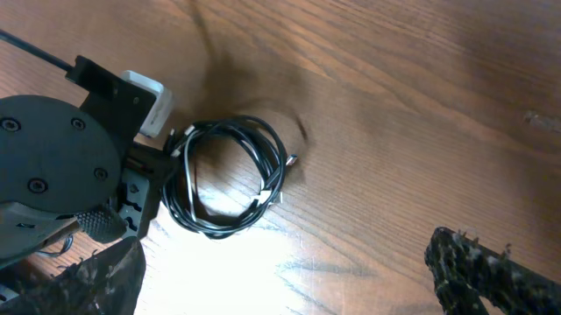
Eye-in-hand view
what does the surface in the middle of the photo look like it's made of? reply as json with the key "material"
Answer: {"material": "wood"}
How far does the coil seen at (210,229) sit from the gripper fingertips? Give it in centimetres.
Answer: 24.3 cm.
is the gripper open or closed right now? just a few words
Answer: it looks open
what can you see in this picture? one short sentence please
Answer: a coiled black cable on a brown surface, with dark robot or gripper parts at the left and bottom edges.
